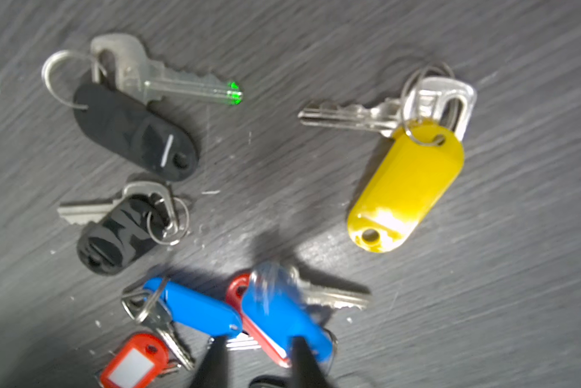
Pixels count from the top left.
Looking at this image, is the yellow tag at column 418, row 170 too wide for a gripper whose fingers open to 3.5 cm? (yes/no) no
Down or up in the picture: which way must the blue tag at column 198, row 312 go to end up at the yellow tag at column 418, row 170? up
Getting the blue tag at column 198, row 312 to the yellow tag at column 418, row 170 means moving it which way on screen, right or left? right
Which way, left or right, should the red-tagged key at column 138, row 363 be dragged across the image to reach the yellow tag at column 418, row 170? right
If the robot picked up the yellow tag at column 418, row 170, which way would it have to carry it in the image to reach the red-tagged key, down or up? down
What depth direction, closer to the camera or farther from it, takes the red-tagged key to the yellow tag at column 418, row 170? closer
